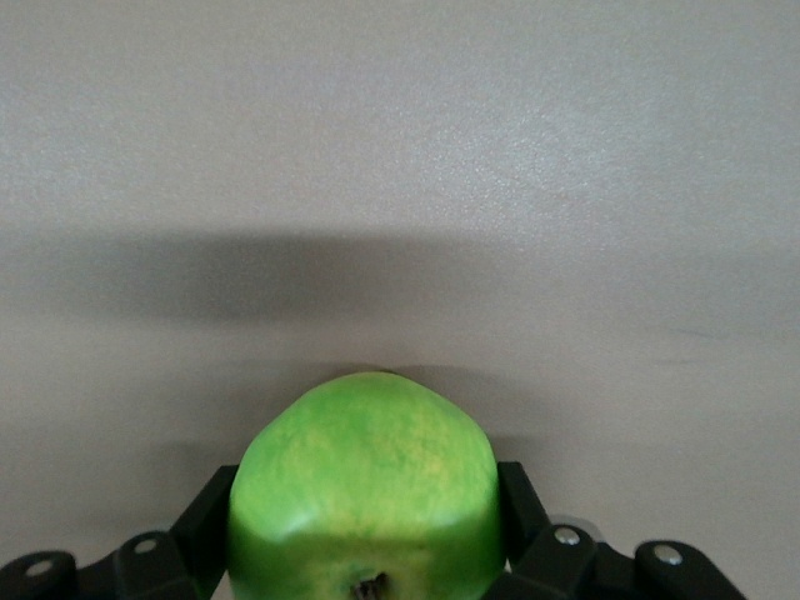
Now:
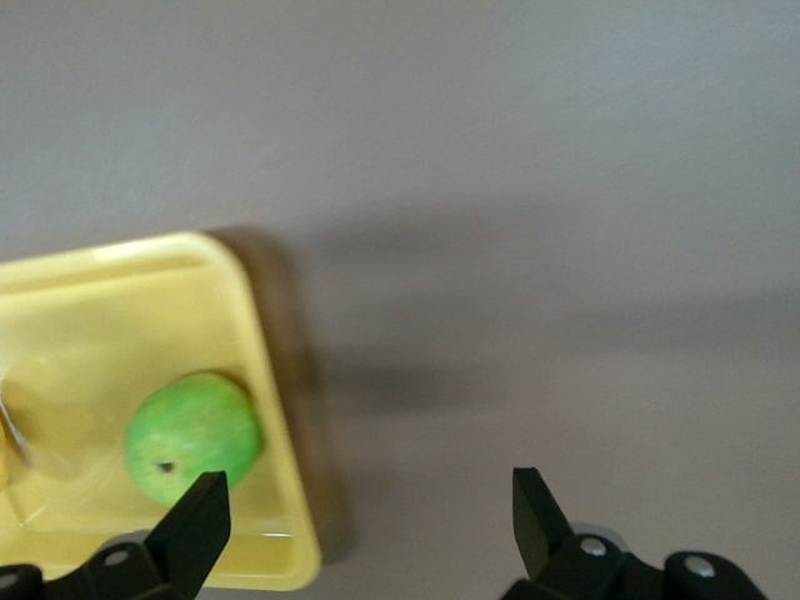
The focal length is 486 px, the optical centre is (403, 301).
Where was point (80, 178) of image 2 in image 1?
out of view
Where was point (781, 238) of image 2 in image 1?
[72, 388]
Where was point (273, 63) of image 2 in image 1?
out of view
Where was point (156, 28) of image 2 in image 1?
out of view
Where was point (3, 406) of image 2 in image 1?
out of view
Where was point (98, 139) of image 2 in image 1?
out of view
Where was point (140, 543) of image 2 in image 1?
on the gripper
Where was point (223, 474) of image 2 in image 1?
on the gripper
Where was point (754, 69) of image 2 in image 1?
[25, 148]
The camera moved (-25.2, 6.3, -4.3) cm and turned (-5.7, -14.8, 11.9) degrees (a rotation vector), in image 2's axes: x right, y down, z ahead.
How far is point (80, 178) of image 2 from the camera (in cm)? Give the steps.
Match in image 1: out of view, so can't triangulate
Estimated depth: about 32.1 cm
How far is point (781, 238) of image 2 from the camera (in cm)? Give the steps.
Match in image 1: (72, 388)
Lens distortion: small
Corrected for the turn = (72, 388) rotated by (5.7, 14.8, -11.9) degrees = (250, 377)
Parallax in x = 250 - 781 = -531 px
Pixels from centre = 250 - 403 = -153 px
Depth = (focal length * move right - pixels from centre * move ahead) / parallax = (486 * (-25.2) - (-153) * (-4.3)) / (-531) = (-12247.2 - 657.9) / (-531) = -12905.1 / (-531) = 24.3 cm
